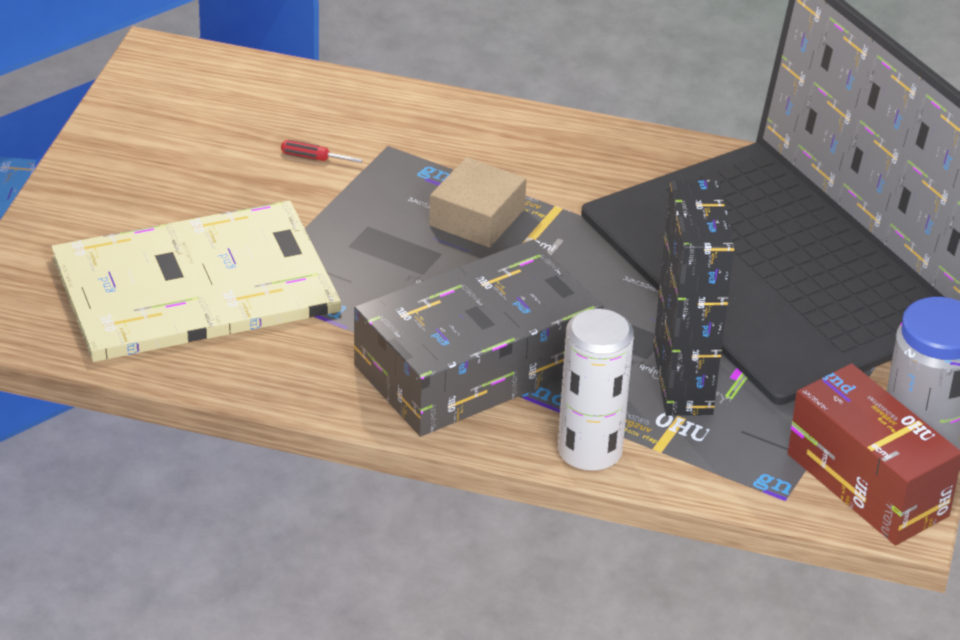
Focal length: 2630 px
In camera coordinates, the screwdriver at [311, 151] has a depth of 8.0 ft.
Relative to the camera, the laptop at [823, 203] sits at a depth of 7.9 ft.
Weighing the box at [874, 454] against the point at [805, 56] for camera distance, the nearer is the box at [874, 454].
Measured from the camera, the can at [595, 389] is 6.8 ft away.
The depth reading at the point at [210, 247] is 7.6 ft.
